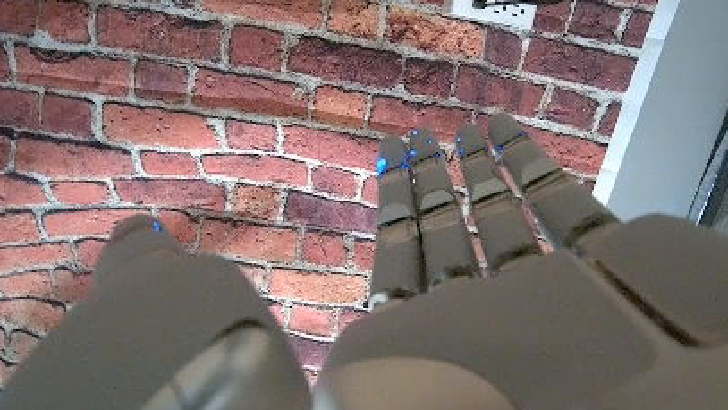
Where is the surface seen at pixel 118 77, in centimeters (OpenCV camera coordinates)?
(-38.8, -18.8, 66.2)

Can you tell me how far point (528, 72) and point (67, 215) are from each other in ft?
2.871

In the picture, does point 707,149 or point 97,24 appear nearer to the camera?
point 97,24

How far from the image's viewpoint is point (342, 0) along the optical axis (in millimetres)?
642

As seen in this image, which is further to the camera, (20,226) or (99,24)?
(20,226)

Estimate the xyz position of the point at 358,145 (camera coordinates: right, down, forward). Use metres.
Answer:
(-0.006, -0.094, 0.678)

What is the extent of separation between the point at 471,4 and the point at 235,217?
0.533m

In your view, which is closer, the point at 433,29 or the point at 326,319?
the point at 433,29

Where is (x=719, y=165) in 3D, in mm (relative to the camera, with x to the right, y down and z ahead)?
(1430, -145, 1484)

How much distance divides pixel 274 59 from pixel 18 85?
0.417 metres

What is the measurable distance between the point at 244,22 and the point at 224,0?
41mm

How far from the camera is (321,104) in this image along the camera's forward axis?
0.663 m

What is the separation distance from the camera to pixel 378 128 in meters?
0.676

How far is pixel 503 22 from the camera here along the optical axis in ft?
2.000

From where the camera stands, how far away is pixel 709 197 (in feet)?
4.994

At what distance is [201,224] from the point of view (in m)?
0.769

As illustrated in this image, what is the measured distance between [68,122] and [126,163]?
3.97 inches

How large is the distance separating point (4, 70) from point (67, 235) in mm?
276

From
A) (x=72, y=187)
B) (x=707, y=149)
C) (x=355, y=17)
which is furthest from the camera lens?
(x=707, y=149)

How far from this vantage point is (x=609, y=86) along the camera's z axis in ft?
2.217

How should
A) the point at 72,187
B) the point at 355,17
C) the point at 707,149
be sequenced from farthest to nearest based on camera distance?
1. the point at 707,149
2. the point at 72,187
3. the point at 355,17

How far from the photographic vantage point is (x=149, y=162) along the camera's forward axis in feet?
2.305

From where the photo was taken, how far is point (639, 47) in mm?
645
